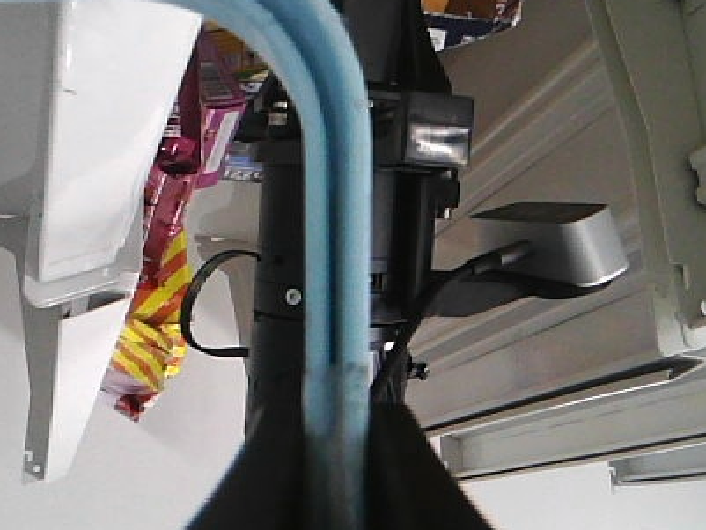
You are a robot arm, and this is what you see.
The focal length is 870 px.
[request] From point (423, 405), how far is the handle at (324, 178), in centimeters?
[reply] 67.7 centimeters or so.
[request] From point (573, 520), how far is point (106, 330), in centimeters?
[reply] 131.9 centimeters or so.
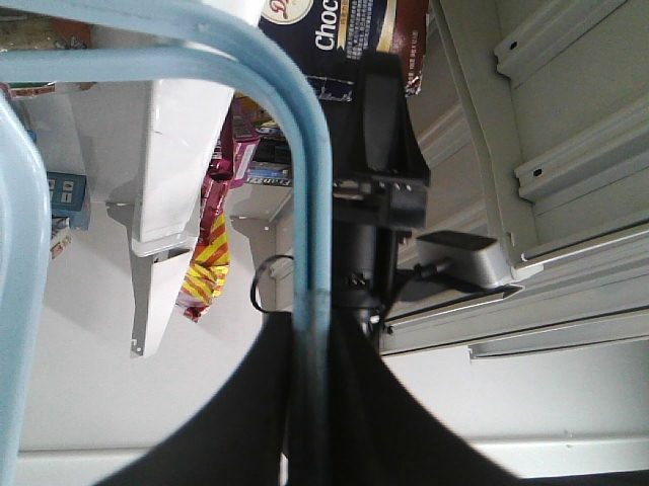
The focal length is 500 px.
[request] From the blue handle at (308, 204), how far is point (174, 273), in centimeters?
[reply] 32.4 centimeters or so.
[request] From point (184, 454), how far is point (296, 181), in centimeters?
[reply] 5.7 centimeters or so.
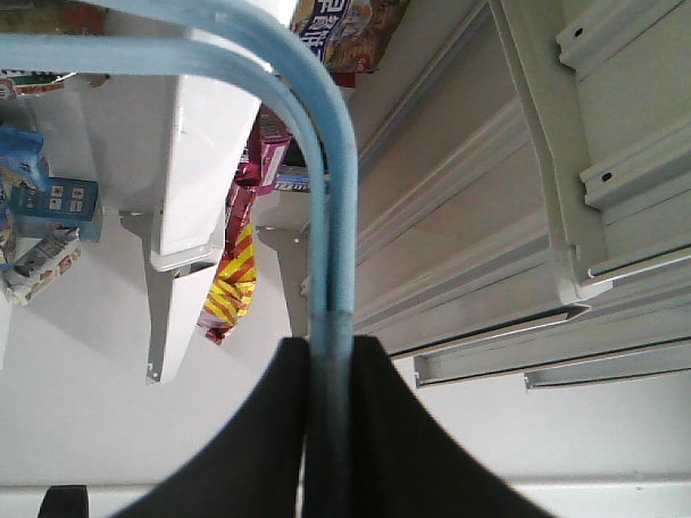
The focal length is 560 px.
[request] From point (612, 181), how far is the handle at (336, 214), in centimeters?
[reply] 34.3 centimeters or so.
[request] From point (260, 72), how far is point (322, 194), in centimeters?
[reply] 2.8 centimeters or so.
